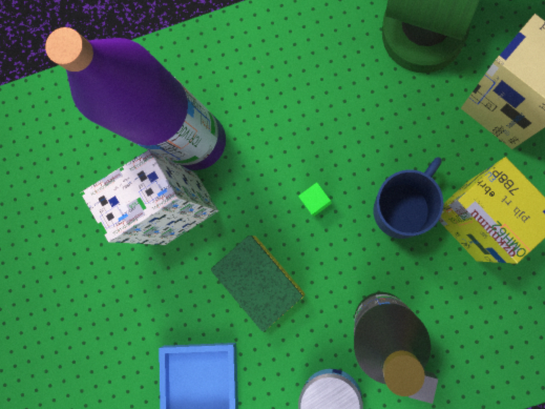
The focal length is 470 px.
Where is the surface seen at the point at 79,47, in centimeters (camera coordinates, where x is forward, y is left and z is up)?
(39.7, 15.1, 12.4)

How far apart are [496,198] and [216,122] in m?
0.38

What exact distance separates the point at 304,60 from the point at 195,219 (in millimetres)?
277

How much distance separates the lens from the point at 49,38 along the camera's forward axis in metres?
0.40

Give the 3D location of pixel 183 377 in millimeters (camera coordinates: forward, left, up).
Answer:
(666, 122, -243)

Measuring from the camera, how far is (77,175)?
73.0 cm

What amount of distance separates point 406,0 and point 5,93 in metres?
0.60

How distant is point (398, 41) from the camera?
0.63m

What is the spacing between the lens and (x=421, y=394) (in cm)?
57.9

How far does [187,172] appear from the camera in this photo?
0.65 metres

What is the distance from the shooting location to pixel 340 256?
64.8 cm

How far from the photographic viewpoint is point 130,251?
703 millimetres

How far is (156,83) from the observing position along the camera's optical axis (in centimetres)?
46.6

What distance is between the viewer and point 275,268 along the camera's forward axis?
62.8cm

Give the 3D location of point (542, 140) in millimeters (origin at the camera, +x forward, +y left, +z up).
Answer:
(615, -378, 90)
